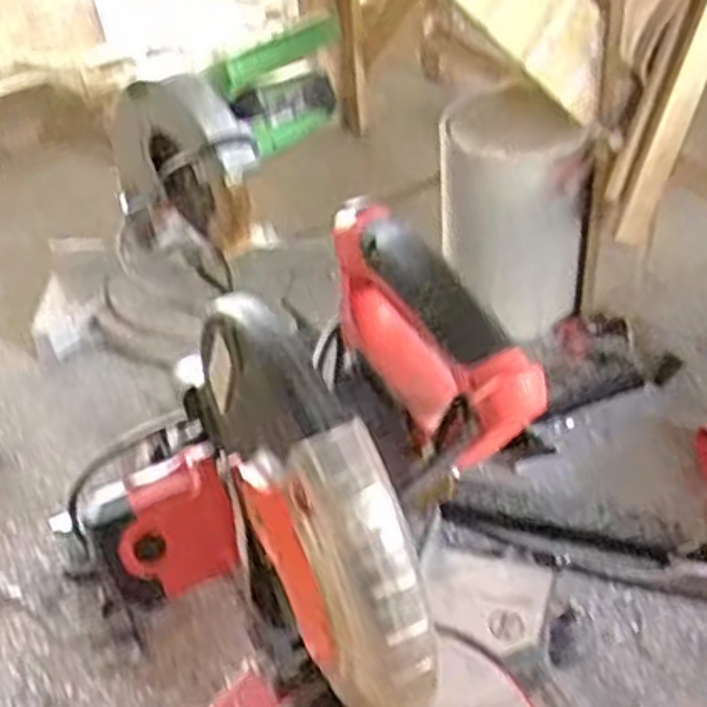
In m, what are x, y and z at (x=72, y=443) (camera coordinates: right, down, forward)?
(-0.296, 0.096, 1.087)

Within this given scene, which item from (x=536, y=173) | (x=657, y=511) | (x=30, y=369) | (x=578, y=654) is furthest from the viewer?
(x=30, y=369)

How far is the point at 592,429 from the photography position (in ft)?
3.49

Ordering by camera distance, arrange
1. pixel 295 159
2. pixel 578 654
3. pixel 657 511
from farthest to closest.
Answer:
pixel 295 159 → pixel 657 511 → pixel 578 654

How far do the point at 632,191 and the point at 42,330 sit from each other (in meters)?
0.67

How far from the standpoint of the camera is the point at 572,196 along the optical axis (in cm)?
106.5

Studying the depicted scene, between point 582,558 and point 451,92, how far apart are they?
931mm

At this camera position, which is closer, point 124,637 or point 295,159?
point 124,637

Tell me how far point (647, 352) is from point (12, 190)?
92.1 centimetres

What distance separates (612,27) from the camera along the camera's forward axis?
37.68 inches

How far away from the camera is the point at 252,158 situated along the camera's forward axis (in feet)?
3.46

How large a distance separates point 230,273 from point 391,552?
73.3 cm

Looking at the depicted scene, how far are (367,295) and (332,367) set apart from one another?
0.243ft

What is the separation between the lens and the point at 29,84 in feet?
4.90

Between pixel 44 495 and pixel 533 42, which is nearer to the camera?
pixel 533 42

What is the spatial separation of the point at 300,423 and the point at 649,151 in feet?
2.08

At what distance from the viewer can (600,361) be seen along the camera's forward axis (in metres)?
1.14

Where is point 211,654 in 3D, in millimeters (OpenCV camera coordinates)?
(-124, 264, 884)

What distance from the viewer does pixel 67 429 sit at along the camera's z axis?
3.619 feet

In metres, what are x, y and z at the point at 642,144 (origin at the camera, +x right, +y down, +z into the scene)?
(0.281, -0.202, 0.999)

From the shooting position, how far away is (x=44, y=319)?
120.3 cm

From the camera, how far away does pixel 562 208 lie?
3.520 feet
